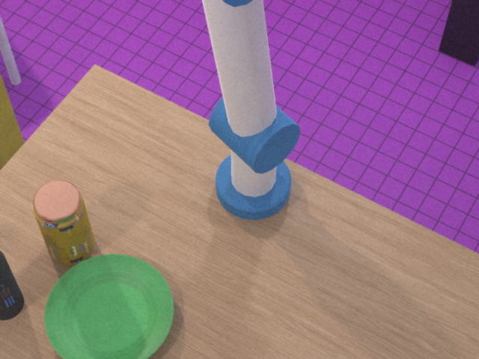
The z-distance from the camera to the plate located at x=109, y=310 is 1.5 metres.
The camera's distance to the jar located at x=63, y=222 comes out to 1.4 metres.
